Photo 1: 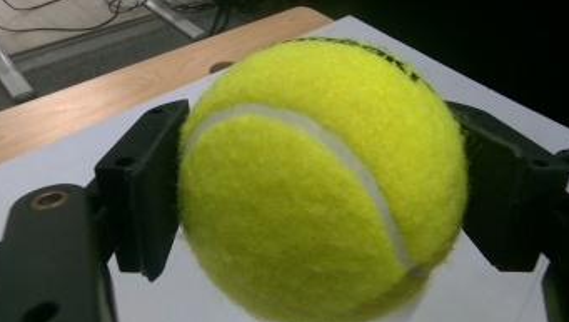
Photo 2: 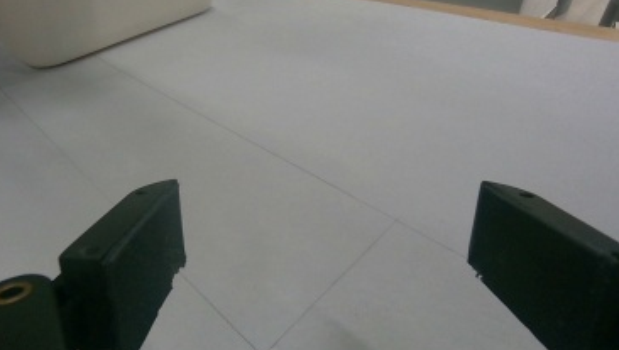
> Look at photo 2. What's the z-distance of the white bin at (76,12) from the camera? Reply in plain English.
The estimated depth of the white bin at (76,12) from the camera is 13.3 inches.
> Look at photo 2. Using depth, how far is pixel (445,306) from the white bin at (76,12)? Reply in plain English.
Measured in 3D, the distance from pixel (445,306) to the white bin at (76,12) is 15.4 inches.
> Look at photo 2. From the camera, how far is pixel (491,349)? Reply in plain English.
From the lens, pixel (491,349) is about 5.5 inches away.
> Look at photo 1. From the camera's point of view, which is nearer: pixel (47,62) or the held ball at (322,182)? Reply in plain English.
Of pixel (47,62) and the held ball at (322,182), the camera is closer to the held ball at (322,182).
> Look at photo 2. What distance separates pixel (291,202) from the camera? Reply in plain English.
The distance between the lens and pixel (291,202) is 8.0 inches.
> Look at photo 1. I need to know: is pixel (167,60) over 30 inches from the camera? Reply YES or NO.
NO
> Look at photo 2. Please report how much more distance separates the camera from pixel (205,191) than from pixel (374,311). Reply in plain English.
Depth-wise, pixel (205,191) exceeds pixel (374,311) by 2.4 inches.
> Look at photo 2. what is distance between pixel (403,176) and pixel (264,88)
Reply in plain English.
Measured in 3D, the distance from pixel (403,176) to pixel (264,88) is 5.8 inches.
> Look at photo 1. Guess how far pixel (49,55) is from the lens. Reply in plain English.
The scene depth at pixel (49,55) is 60.9 inches.
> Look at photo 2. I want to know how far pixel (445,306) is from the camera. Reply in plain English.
Pixel (445,306) is at a depth of 6.0 inches.
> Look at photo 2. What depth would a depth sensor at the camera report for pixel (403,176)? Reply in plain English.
The distance between the lens and pixel (403,176) is 8.5 inches.
